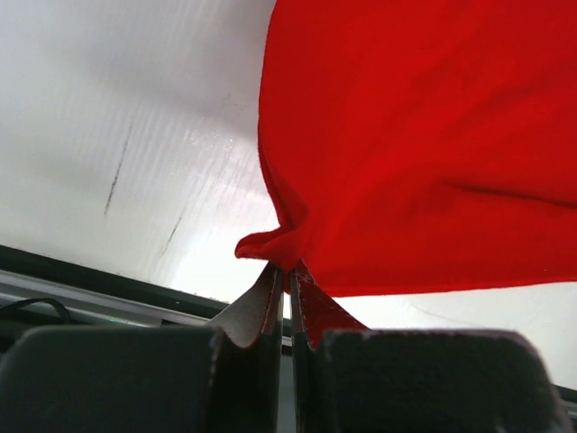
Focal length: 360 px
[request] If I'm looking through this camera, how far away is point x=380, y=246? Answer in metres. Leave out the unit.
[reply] 0.245
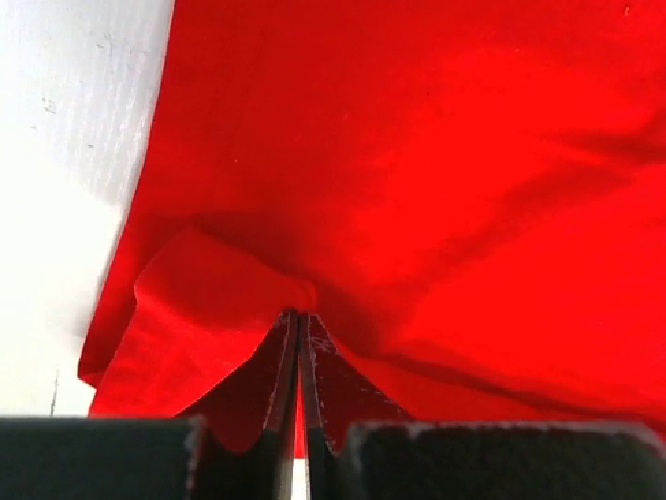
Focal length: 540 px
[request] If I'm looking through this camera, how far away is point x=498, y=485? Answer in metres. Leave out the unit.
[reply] 0.031
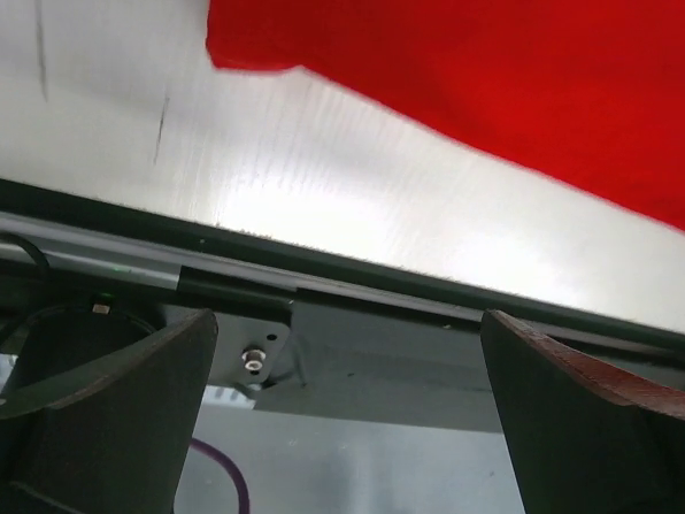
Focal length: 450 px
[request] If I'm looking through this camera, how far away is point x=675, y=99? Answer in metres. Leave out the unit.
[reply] 0.181
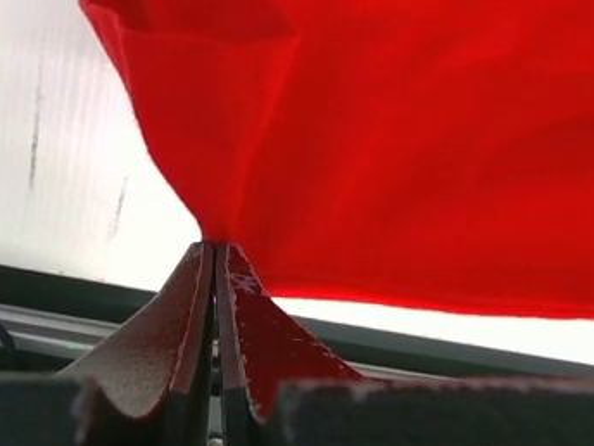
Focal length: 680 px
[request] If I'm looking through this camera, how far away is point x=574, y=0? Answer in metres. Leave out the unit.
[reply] 0.282
